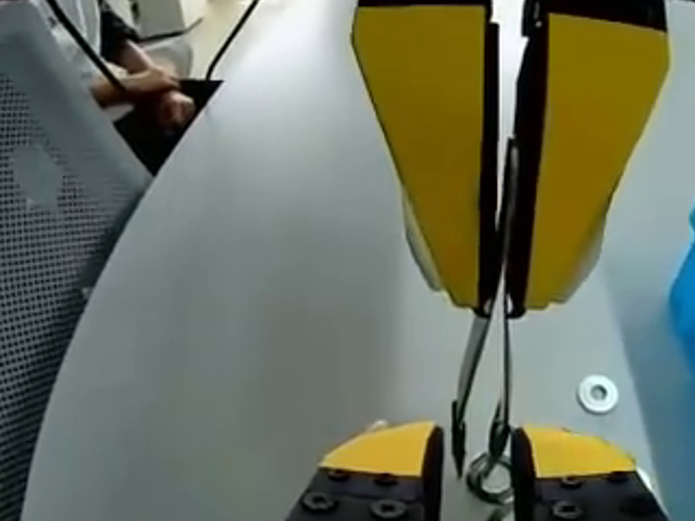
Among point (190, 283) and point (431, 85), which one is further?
point (190, 283)

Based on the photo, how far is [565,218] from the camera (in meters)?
0.061

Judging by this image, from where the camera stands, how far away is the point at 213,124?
322mm

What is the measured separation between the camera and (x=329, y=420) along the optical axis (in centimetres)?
16.1

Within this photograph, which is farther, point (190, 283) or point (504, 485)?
point (190, 283)

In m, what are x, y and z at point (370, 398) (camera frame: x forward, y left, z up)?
(0.165, -0.007, -0.051)

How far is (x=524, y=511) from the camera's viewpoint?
7.7cm

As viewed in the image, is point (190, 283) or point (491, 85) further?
point (190, 283)

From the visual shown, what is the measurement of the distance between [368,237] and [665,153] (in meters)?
0.199

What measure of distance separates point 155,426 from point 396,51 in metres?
0.168

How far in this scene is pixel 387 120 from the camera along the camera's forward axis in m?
0.066

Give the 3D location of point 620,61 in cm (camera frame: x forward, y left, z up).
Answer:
(5.4, -3.9, 3.0)

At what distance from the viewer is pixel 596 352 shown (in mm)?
159

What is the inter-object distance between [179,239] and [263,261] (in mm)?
57

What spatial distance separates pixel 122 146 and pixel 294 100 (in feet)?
0.432

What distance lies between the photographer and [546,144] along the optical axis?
60 millimetres

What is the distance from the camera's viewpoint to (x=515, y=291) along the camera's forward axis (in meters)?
0.067
